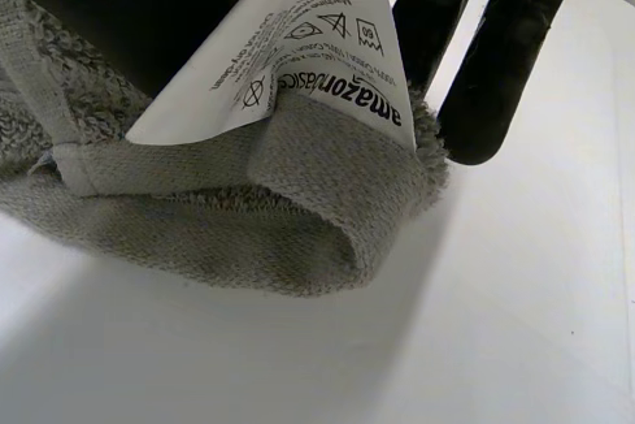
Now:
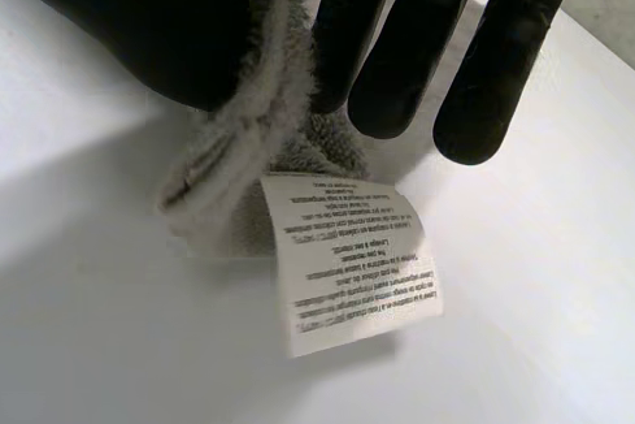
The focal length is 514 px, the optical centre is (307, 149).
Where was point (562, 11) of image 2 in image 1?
out of view
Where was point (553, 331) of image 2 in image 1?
[451, 222]
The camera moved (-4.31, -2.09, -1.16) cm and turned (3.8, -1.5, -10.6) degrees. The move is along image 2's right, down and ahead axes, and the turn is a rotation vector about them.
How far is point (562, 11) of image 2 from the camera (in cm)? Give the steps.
Match in image 1: out of view, so can't triangulate
Depth: about 60.9 cm
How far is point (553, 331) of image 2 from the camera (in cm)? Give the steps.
Match in image 1: (451, 222)
Lens distortion: small
Without the rotation = (451, 222) rotated by (-3.8, 1.5, 10.6) degrees = (448, 285)
Parallax in x = 448 - 553 = -105 px
Pixels from centre = 448 - 307 = 141 px
Depth = (focal length * move right - pixels from centre * move ahead) / parallax = (514 * (-4.31) - 141 * (-1.16)) / (-105) = (-2215.34 - (-163.56)) / (-105) = -2051.78 / (-105) = 19.5 cm
